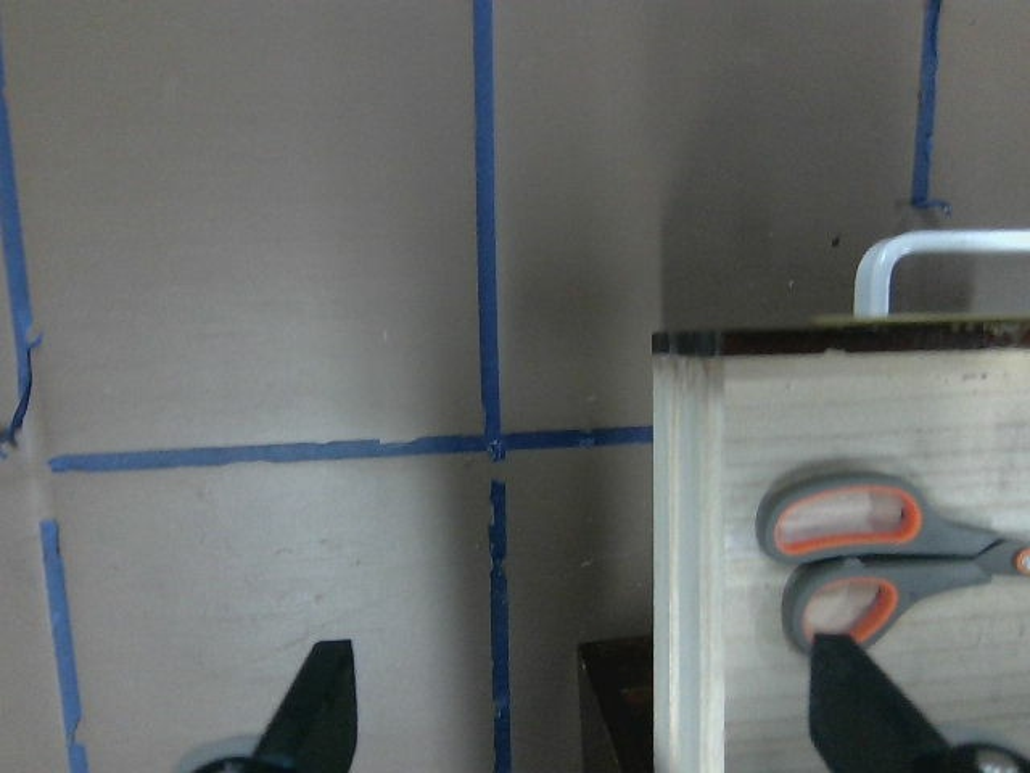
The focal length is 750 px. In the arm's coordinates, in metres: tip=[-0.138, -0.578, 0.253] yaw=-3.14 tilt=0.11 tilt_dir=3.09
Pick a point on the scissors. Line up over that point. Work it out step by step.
Scissors: at (871, 546)
Going straight down, the gripper lands at: (495, 438)
Offset right in the picture ≈ 0.151 m
Offset up in the picture ≈ -0.030 m
Picture right, in the arm's axes = (cos(yaw), sin(yaw)) = (cos(-3.14), sin(-3.14)) = (-1.000, -0.002)
Picture up, in the arm's axes = (-sin(yaw), cos(yaw)) = (0.002, -1.000)
Move = offset right × picture right + offset up × picture up = 0.151 × (-1.000, -0.002) + (-0.030) × (0.002, -1.000) = (-0.151, 0.030) m
New position = tip + move = (-0.138, -0.578) + (-0.151, 0.030) = (-0.289, -0.548) m
Length of the move = √((-0.151)² + 0.030²) = 0.154 m
Already lined up (within 0.02 m)? 0.154 ≥ 0.02, so no
